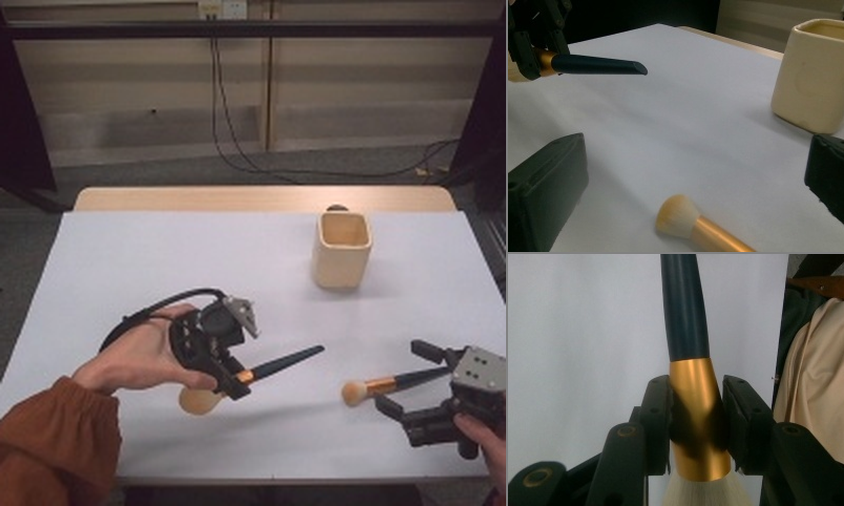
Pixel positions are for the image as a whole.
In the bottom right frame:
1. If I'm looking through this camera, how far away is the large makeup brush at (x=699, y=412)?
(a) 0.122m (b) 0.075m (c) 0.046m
(b)
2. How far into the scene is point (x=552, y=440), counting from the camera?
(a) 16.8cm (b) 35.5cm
(a)
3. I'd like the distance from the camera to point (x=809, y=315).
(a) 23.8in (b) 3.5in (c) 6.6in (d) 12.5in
(d)
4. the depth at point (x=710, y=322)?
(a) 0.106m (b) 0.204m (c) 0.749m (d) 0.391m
(b)
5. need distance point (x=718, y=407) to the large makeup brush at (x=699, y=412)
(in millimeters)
7mm
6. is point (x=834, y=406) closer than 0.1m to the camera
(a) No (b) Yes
(a)
